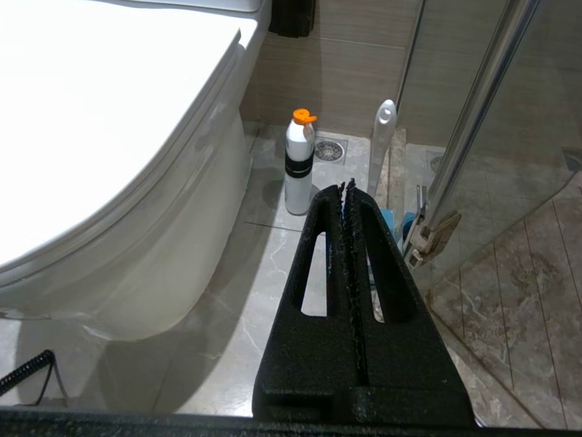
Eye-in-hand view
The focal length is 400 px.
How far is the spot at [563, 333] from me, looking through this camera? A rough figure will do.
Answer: Around 27in
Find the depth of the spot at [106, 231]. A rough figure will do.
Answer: Around 16in
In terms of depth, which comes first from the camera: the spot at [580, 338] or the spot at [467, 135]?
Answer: The spot at [467, 135]
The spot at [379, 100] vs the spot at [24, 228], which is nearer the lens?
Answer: The spot at [24, 228]
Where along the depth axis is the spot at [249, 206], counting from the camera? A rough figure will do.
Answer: Around 35in
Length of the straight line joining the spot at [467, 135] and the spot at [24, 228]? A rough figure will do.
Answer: Around 17in
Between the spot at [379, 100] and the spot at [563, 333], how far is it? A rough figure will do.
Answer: Around 25in
